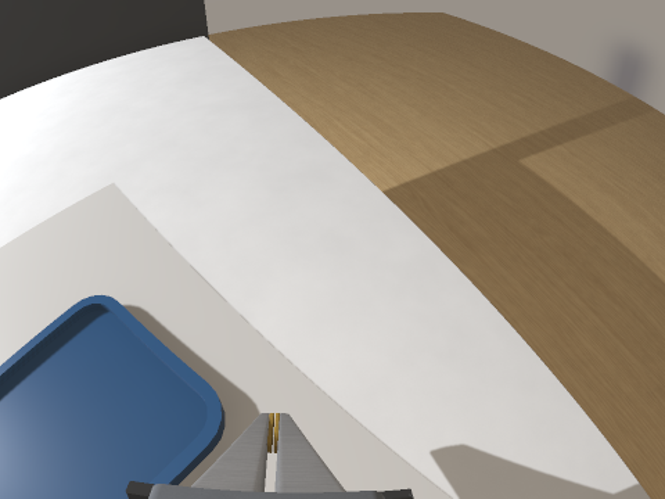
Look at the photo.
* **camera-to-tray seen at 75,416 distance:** 19.1 cm
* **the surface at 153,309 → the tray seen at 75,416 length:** 9.3 cm
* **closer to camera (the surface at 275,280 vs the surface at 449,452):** The surface at 449,452
